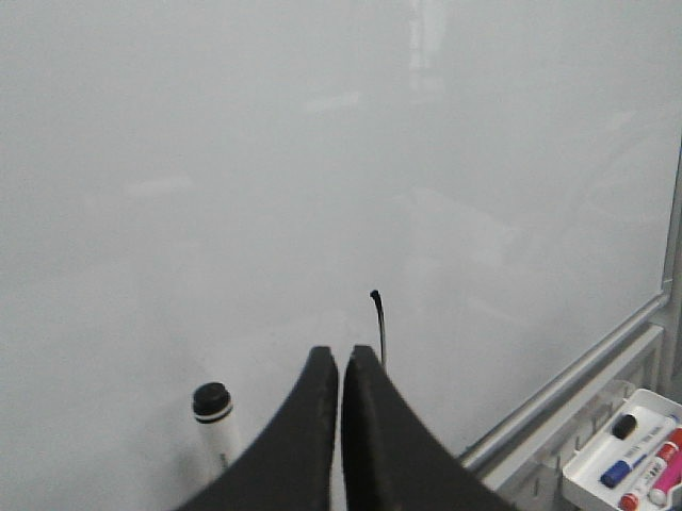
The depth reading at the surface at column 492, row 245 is 33.2 cm.
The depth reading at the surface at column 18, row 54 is 15.6 cm.
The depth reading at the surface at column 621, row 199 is 44.9 cm.
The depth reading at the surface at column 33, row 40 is 15.7 cm.
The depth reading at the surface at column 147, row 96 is 18.2 cm.
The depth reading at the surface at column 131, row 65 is 17.6 cm.
